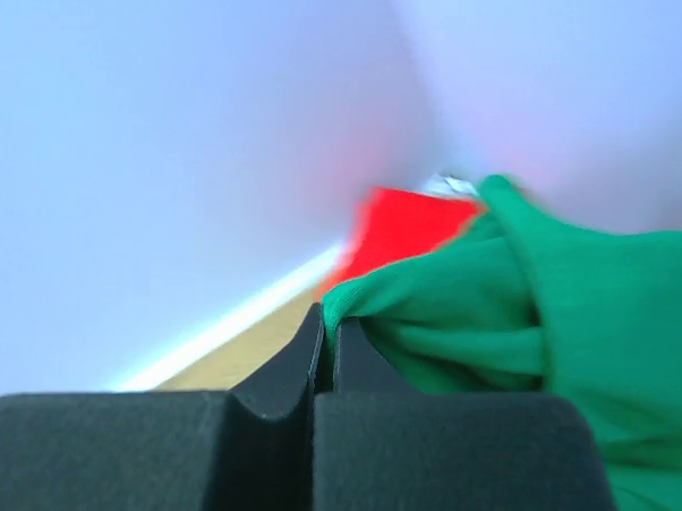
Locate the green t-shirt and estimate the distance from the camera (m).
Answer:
(519, 308), 0.151 m

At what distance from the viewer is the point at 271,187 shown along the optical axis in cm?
61.3

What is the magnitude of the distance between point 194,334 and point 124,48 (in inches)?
19.37

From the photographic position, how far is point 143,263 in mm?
629

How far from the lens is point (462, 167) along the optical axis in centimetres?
71.4

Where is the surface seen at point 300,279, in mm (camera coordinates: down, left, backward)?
(41, 69, -765)

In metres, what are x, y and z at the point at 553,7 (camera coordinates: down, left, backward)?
(-0.161, -0.137, -0.281)

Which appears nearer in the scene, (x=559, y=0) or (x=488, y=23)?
(x=559, y=0)

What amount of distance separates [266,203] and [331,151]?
11.7cm

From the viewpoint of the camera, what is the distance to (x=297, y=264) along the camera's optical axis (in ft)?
2.459

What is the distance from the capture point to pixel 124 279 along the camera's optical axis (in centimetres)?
63.6

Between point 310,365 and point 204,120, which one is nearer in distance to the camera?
point 310,365

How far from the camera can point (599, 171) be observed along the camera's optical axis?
1.145 ft

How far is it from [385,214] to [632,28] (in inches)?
16.89

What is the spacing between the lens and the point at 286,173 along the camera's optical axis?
60.7 centimetres

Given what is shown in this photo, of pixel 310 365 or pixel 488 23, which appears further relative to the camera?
pixel 488 23

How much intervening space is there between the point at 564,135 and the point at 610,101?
0.076 metres

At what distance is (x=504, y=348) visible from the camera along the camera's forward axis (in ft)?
0.462
